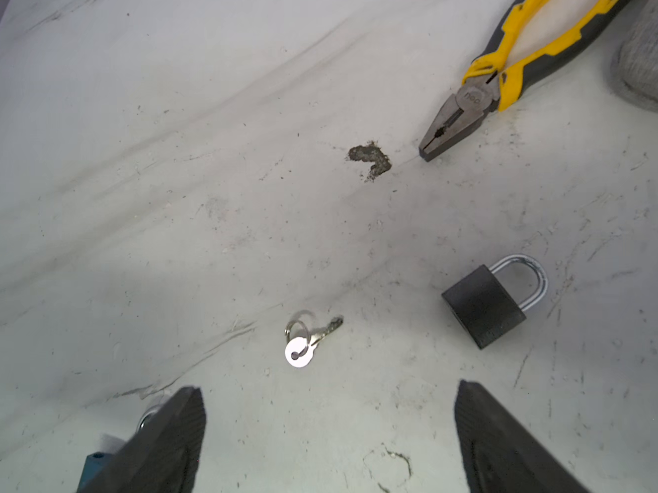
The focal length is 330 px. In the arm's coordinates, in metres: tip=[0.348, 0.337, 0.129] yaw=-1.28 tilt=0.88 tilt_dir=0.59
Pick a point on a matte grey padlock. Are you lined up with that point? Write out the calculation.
Matte grey padlock: pixel (486, 310)
Where the gripper would land, going straight down: (387, 372)
Gap right in the picture ≈ 0.055 m
Gap up in the picture ≈ 0.030 m
Picture right, in the arm's axes = (cos(yaw), sin(yaw)) = (cos(-1.28), sin(-1.28)) = (0.287, -0.958)
Picture up, in the arm's axes = (-sin(yaw), cos(yaw)) = (0.958, 0.287)
Move = gap right × picture right + gap up × picture up = 0.055 × (0.287, -0.958) + 0.030 × (0.958, 0.287) = (0.045, -0.044) m
Target = tip + move = (0.348, 0.337) + (0.045, -0.044) = (0.393, 0.293) m
Distance to move = √(0.045² + (-0.044)²) = 0.063 m
Lined up (within 0.02 m)? 0.063 ≥ 0.02, so no
